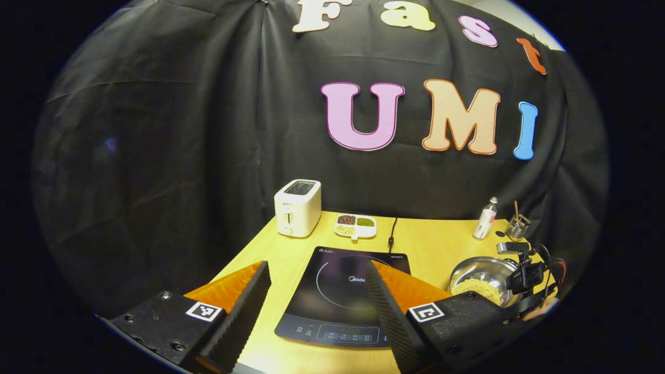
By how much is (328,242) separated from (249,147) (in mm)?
559

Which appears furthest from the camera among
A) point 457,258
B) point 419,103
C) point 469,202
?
point 469,202

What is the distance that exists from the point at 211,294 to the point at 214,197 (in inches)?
26.60

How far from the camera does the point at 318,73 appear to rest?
25.62 inches

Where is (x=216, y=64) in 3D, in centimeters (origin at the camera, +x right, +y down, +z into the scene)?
(-41.6, -50.6, 48.6)

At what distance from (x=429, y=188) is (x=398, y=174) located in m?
0.144

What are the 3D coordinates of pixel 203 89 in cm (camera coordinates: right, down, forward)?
(-43.1, -37.2, 47.4)

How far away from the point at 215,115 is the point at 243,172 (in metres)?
0.321

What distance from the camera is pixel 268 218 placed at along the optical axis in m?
0.945

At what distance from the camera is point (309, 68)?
651 millimetres

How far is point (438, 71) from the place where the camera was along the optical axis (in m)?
0.533

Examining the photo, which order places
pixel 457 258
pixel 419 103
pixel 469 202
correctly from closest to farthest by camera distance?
pixel 457 258 < pixel 419 103 < pixel 469 202

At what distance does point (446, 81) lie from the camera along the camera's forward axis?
1.746 feet

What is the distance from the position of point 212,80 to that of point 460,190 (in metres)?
1.072

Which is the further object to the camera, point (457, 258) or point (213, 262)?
point (213, 262)

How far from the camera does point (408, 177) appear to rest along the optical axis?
2.362 ft

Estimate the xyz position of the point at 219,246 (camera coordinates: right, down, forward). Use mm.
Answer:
(-459, 285, 675)

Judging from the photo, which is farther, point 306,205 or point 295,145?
point 295,145

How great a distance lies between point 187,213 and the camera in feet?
1.680

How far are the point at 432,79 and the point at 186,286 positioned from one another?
1.239 metres

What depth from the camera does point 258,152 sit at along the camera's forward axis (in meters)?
0.821

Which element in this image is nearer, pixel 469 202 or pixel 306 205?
pixel 306 205

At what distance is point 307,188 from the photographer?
695 millimetres
